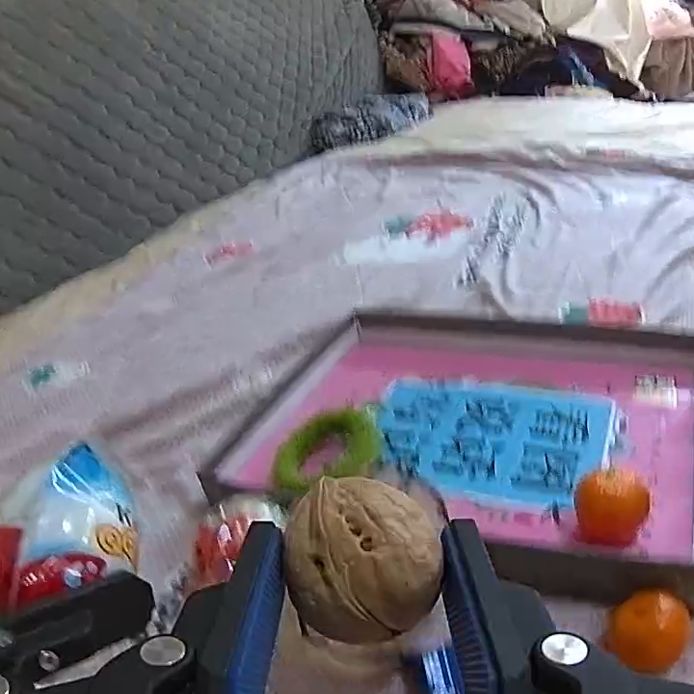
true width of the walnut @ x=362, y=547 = 3.0 cm.
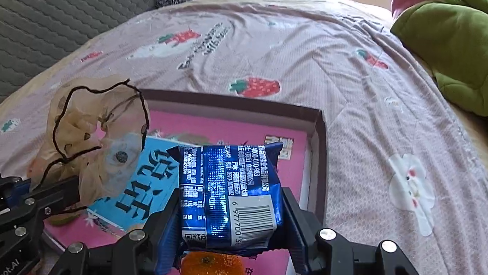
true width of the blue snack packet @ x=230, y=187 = 4.9 cm.
